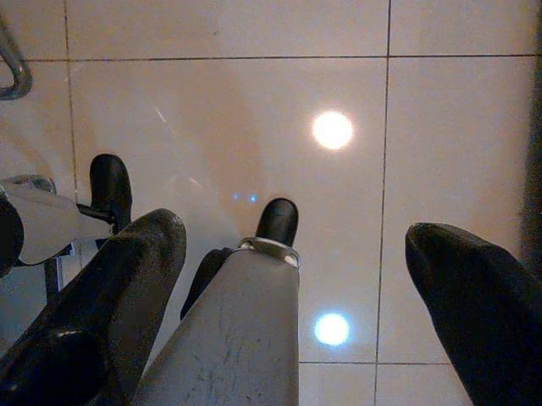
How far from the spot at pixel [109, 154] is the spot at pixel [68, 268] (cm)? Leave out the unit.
23.5
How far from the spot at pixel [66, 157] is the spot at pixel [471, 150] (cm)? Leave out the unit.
72.7
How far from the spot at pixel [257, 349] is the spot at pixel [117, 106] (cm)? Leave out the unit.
57.9
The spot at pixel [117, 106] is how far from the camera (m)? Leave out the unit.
0.608
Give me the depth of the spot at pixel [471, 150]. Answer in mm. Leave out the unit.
610
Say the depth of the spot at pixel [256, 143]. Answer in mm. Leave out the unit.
616
